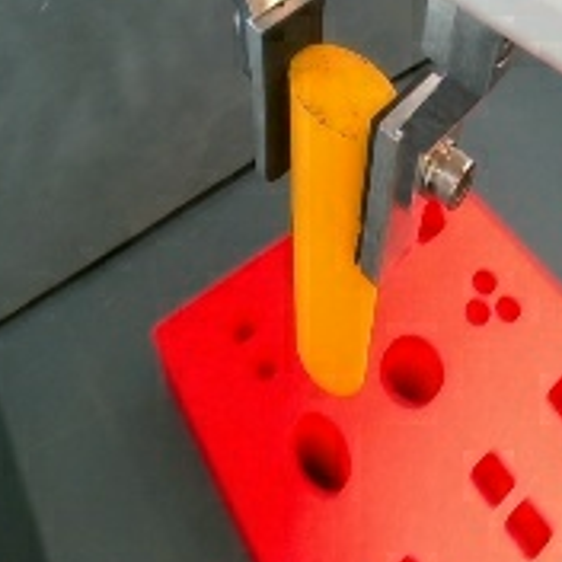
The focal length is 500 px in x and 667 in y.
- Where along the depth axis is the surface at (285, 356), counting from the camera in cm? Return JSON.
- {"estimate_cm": 30.0}
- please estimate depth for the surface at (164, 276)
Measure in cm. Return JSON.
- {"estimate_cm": 39.1}
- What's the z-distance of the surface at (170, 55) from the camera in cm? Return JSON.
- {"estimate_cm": 40.4}
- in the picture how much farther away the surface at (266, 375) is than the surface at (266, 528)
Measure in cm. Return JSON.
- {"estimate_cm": 5.9}
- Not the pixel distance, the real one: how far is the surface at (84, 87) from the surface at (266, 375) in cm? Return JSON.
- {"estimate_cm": 21.5}
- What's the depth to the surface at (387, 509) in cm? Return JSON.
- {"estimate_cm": 25.5}
